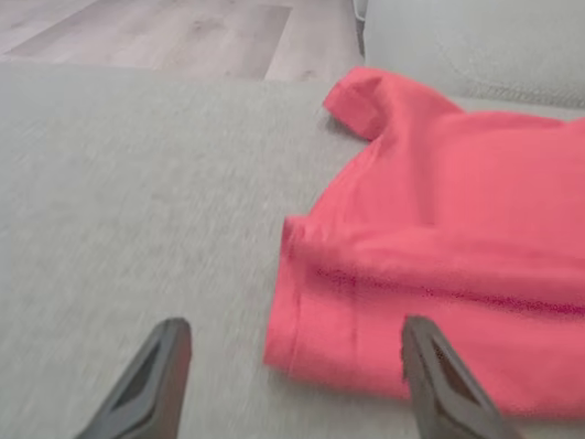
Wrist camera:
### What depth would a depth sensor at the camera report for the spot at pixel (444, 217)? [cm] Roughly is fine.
23 cm.

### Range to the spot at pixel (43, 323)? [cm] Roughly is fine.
17 cm.

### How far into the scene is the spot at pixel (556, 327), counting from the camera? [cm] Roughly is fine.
16 cm.

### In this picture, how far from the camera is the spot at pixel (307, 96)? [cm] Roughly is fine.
36 cm.

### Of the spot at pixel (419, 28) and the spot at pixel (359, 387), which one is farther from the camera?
The spot at pixel (419, 28).

